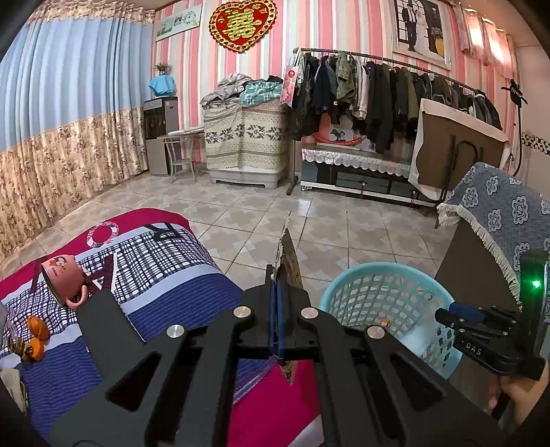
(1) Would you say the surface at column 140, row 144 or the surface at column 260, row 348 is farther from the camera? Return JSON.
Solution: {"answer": "surface at column 140, row 144"}
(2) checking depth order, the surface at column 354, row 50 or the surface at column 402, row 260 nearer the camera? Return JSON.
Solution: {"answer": "surface at column 402, row 260"}
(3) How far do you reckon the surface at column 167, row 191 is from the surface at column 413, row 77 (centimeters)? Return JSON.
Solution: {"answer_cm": 255}
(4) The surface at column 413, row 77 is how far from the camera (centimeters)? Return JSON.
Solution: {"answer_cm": 120}
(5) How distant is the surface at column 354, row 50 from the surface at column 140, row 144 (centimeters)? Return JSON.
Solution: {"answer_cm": 280}
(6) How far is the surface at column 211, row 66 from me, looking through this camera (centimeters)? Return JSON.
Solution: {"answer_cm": 195}
